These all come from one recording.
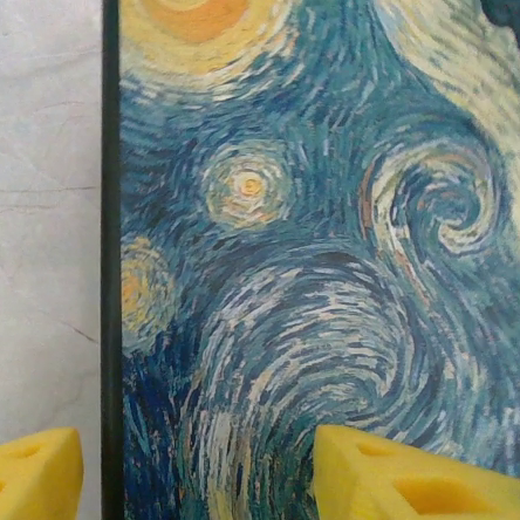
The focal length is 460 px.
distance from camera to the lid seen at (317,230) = 0.107 metres
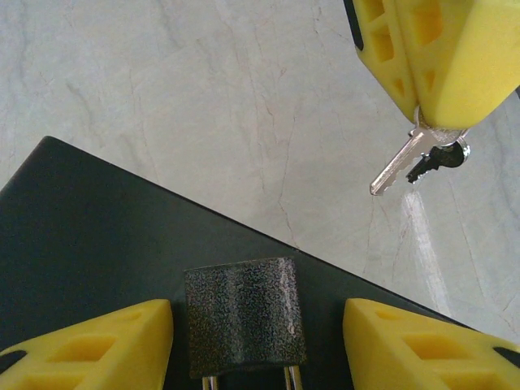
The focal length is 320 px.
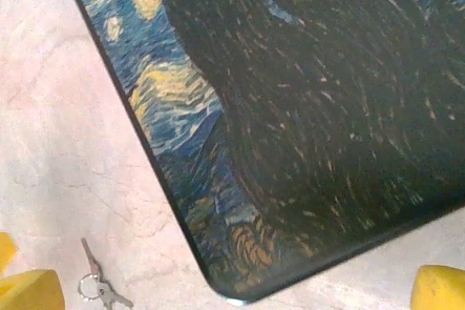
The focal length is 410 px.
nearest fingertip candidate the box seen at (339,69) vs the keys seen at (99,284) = the box
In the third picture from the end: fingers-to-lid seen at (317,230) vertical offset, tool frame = up: 0.035 metres
